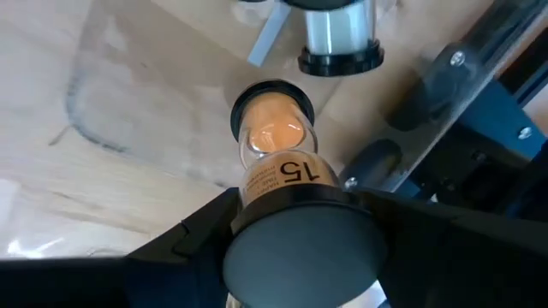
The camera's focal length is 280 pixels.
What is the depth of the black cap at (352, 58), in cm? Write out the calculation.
Physical size ≈ 4.4 cm
Endpoints: (299, 64), (382, 55)
Size in pixels = √((382 − 299)² + (64 − 55)²) = 83 px
Distance from the camera = focal length × physical size ÷ size in pixels = 280 × 4.4 ÷ 83 = 14.8 cm
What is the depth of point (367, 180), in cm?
20.1
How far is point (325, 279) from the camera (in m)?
0.076
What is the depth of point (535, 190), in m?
0.117
